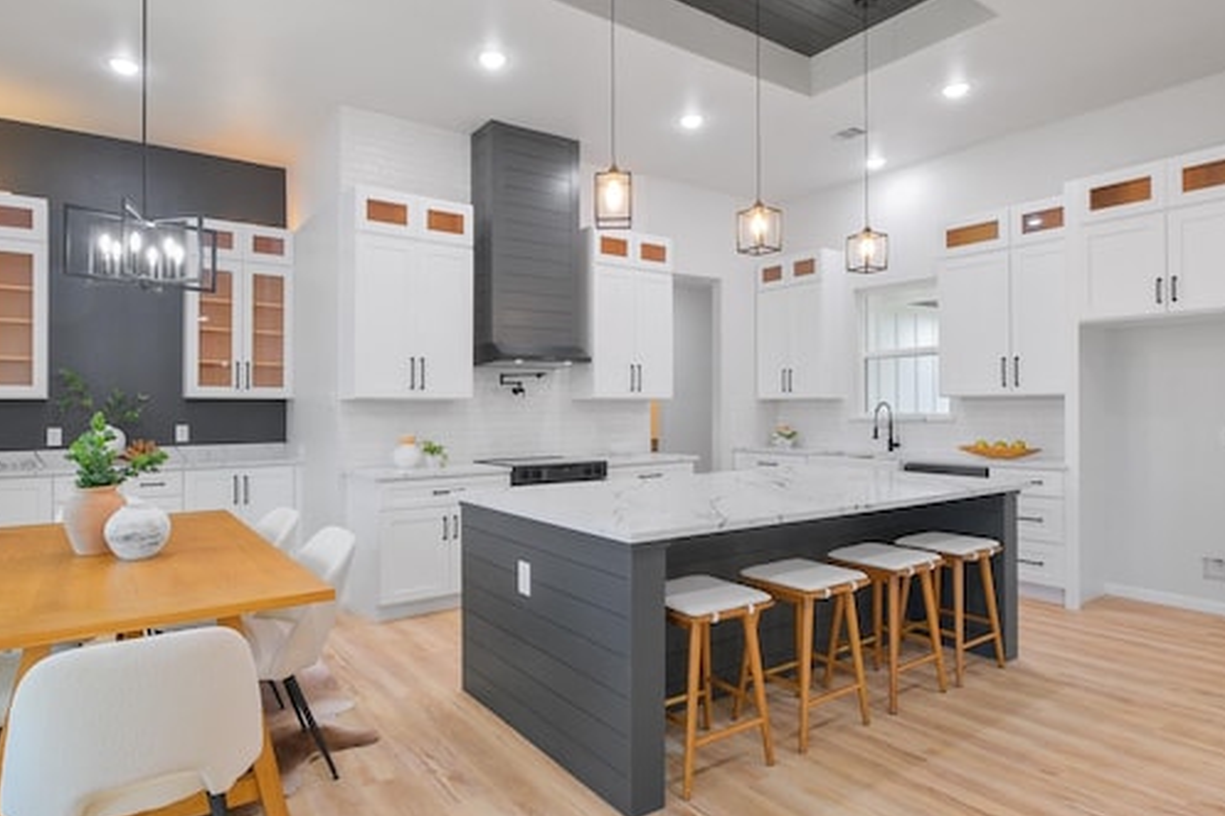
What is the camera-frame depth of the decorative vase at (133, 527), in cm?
260.5
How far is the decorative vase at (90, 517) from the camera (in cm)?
273.2
